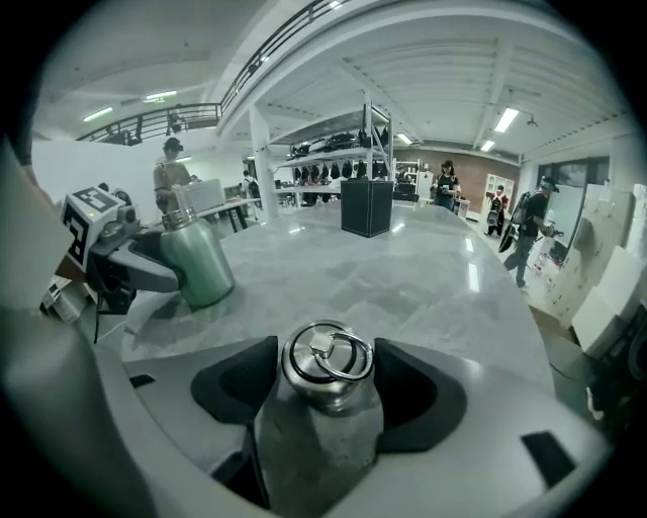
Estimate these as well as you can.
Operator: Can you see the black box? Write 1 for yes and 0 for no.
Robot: 1
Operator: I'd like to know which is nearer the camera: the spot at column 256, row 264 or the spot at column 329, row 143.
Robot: The spot at column 256, row 264
